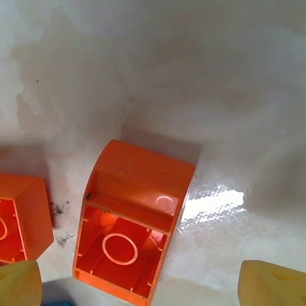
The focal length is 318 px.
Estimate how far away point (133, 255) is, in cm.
11.0
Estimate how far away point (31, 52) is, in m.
0.118
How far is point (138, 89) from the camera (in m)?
0.110
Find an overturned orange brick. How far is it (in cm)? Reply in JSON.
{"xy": [133, 221], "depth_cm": 10.2}
